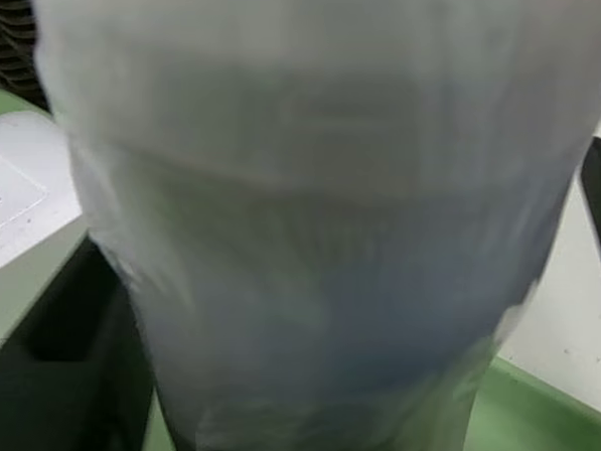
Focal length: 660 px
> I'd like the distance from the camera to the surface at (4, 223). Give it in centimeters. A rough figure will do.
about 16 cm
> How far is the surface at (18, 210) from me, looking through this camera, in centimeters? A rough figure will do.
about 16 cm
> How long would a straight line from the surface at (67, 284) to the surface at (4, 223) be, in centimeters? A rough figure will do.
about 7 cm
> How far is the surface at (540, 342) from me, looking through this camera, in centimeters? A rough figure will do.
about 17 cm
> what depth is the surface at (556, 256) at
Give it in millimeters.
about 198 mm
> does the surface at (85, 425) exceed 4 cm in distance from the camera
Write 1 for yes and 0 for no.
1
